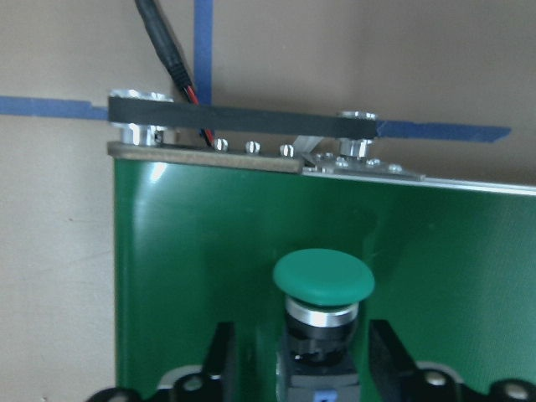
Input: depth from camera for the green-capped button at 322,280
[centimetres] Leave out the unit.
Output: 14.9
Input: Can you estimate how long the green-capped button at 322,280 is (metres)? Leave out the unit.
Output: 0.040
